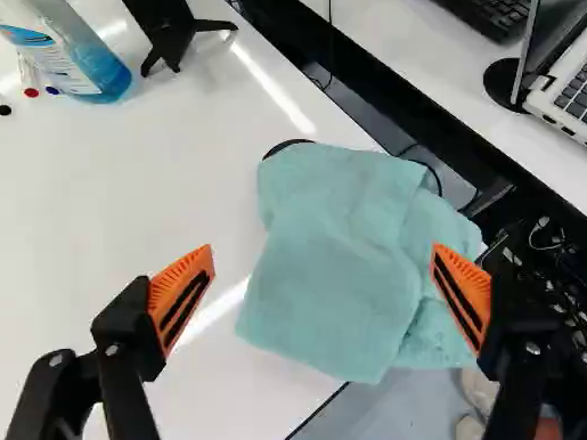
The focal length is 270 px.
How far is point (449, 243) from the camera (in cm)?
23.7
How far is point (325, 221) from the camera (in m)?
0.25
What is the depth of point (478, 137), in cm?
31.2
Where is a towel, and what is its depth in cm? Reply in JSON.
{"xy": [342, 299], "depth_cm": 22.4}
